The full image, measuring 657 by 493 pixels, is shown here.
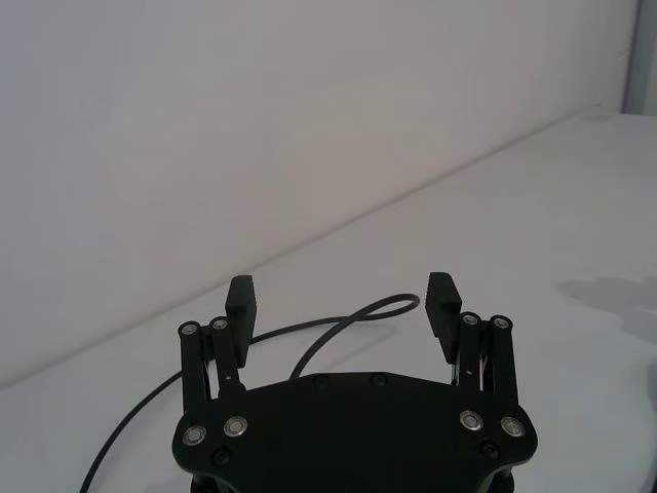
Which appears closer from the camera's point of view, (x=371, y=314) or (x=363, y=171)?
(x=371, y=314)

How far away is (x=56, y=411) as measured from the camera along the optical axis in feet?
1.239

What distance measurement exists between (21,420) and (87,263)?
15.7cm

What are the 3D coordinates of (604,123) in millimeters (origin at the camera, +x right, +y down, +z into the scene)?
(475, -214, 686)

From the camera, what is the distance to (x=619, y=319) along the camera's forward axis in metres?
0.303

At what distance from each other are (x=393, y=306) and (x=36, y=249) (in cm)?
34.3

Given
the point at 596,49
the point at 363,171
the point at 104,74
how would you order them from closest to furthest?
1. the point at 104,74
2. the point at 363,171
3. the point at 596,49

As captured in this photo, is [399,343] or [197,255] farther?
[197,255]

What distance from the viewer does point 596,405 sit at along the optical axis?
25.2 cm

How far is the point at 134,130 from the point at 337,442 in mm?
374

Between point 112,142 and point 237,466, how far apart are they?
1.203 feet

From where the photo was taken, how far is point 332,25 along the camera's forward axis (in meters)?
0.446

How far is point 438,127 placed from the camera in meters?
0.582

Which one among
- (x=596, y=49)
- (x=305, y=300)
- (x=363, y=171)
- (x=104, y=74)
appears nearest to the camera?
(x=104, y=74)

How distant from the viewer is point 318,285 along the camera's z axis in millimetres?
455

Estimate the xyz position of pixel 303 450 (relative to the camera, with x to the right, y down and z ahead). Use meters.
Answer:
(-0.006, 0.048, 0.096)

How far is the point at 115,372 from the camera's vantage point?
40.9 cm

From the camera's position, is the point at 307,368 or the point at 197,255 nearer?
the point at 307,368

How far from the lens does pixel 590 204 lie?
46.1cm

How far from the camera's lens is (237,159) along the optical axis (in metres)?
0.443

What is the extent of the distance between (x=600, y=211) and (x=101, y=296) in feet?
1.793

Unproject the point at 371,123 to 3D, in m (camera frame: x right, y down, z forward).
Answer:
(0.056, -0.160, 0.518)

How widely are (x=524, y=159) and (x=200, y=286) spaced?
0.507 m
